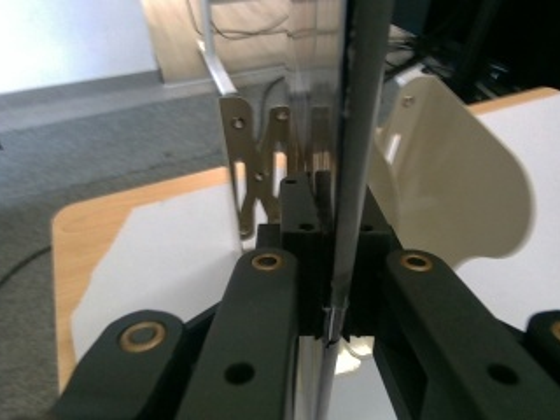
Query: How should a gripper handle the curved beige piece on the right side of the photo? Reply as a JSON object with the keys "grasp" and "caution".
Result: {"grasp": "pinch it gently by its thin edge", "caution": "avoid bending it or scraping its surface"}
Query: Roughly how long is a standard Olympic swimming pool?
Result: 50 metres
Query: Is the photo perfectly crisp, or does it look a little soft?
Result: The photo looks a little soft, with limited fine detail.
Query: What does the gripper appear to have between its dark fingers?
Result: It appears to have a thin, shiny, upright panel or strip between its fingers.
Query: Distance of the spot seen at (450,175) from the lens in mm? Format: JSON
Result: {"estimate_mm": 280}
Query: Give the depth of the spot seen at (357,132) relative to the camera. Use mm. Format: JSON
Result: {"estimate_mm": 63}
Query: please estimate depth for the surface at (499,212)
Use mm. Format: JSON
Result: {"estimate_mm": 238}
